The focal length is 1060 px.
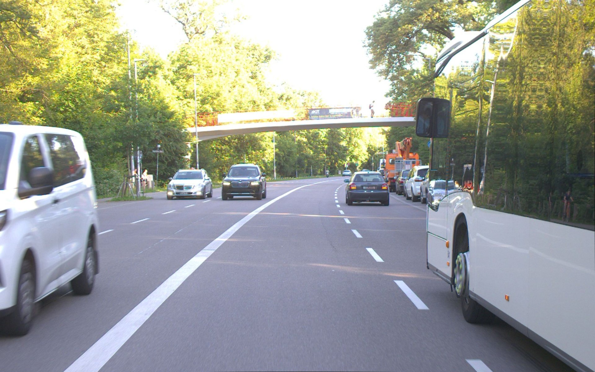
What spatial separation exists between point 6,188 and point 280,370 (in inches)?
150

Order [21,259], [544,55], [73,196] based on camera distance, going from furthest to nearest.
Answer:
1. [73,196]
2. [21,259]
3. [544,55]

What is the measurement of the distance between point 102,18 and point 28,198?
63990 millimetres

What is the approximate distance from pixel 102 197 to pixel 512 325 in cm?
552

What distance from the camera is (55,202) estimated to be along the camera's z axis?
10542 mm

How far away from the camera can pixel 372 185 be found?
42.1 m

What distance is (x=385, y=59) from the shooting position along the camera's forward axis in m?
74.8

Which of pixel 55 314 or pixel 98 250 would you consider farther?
pixel 98 250

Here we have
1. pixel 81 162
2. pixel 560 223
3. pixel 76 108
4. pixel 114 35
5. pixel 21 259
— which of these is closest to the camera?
pixel 560 223

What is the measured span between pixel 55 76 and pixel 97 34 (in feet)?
65.2

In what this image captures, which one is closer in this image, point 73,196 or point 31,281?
point 31,281

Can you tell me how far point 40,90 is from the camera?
52.1m

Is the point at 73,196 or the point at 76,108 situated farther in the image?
the point at 76,108

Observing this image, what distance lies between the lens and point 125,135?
51.3 meters

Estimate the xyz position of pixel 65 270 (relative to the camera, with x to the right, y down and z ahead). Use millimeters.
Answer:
(-2342, 891, 10793)

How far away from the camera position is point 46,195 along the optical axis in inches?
408

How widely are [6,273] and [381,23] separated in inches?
2597

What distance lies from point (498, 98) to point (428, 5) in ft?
204

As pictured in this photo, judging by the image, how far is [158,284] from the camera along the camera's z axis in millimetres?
13924

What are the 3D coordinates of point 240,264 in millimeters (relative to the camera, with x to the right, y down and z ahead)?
(-865, 1290, 16690)

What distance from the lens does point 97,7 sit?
242 feet

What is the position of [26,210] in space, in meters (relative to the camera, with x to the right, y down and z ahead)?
(-2.50, 0.26, 9.85)

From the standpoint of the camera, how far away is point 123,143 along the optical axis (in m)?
53.7
